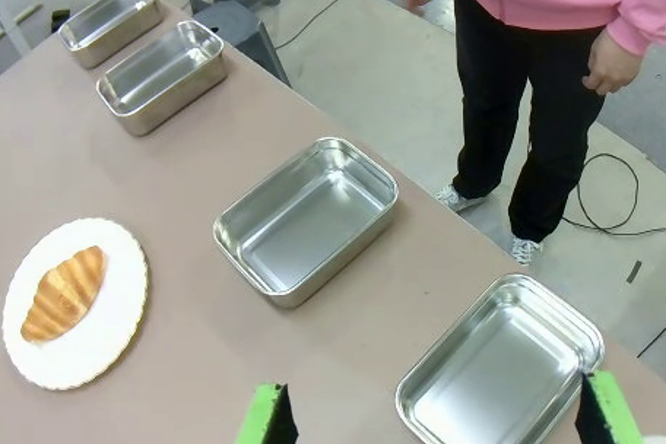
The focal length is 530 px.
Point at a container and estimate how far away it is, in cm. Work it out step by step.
Location: (497, 381)
Edge pixels: (450, 329), (554, 425)
Span in the image = √((554 − 450)² + (425 − 329)²) = 142 px
Real span ≈ 13.0 cm
Distance = focal length × real span / span in the image = 530 × 13.0 / 142 = 48.5 cm
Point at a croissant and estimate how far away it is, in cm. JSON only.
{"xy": [67, 289], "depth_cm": 51.8}
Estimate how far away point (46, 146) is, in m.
0.68
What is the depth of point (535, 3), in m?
0.72
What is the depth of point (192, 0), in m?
2.17
